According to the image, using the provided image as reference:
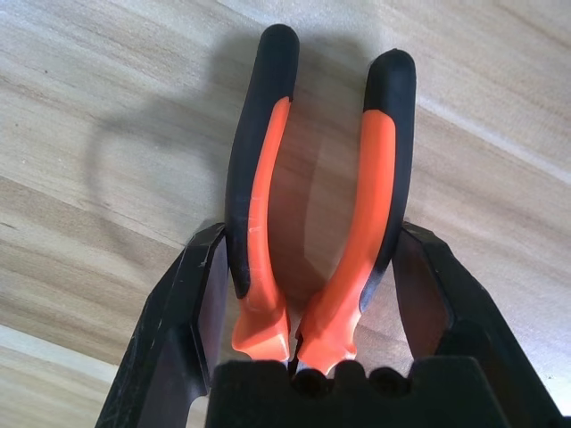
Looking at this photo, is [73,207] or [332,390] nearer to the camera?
[332,390]

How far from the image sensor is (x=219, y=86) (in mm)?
112

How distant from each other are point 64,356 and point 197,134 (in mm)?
100

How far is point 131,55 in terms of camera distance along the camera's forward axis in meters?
0.109

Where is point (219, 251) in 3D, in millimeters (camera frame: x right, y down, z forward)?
(-18, 12, 104)

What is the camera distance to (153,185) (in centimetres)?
11.9

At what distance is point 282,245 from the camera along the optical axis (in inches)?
4.98

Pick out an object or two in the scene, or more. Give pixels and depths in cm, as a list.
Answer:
- orange-and-black pliers (375, 178): 10.5 cm

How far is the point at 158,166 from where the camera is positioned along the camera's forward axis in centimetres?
11.8

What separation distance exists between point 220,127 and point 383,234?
0.202 feet

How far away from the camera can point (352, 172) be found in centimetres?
12.0

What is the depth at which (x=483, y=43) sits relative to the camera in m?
0.110

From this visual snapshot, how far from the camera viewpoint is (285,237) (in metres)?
0.126

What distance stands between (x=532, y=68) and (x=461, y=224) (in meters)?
0.054

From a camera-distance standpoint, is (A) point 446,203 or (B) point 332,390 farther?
(A) point 446,203

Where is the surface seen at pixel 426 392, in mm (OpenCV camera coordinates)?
(23, 29, 56)

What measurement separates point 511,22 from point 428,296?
88mm
